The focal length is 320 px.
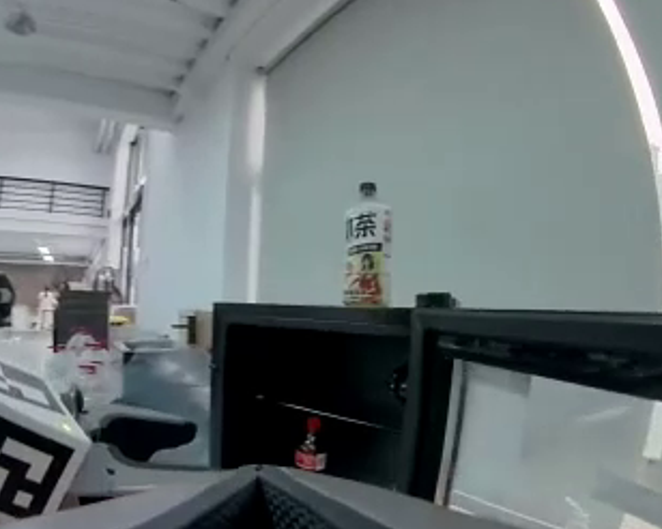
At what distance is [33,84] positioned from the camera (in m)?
1.85

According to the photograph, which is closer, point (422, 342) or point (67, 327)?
point (422, 342)

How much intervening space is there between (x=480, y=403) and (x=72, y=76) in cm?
342.4

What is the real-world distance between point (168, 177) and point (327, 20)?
2.00 m

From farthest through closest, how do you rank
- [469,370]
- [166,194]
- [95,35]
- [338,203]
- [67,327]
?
[166,194] > [67,327] > [95,35] > [338,203] > [469,370]

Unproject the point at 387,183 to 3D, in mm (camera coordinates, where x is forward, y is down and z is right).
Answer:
(1312, -320, 229)

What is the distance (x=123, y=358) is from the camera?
131.4cm

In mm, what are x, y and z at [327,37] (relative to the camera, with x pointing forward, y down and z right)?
(1648, -1243, 25)

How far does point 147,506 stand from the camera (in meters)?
0.06

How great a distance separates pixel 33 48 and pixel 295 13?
2.05 meters

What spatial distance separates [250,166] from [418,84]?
1.14 m

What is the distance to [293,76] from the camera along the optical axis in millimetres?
1855

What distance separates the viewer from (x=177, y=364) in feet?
4.94

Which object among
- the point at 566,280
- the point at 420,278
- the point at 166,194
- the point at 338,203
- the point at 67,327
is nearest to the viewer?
the point at 566,280

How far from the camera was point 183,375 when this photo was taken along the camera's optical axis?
1524 millimetres

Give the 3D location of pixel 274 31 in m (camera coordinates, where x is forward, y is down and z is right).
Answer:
(1.823, -1.463, -0.294)

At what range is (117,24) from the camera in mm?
1766

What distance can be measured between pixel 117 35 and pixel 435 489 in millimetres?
3000

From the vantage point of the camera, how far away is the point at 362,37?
4.797 ft

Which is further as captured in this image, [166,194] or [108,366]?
[166,194]

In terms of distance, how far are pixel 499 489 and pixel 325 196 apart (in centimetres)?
143.6

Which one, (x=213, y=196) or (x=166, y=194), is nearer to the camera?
(x=213, y=196)

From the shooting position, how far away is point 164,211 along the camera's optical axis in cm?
282.4
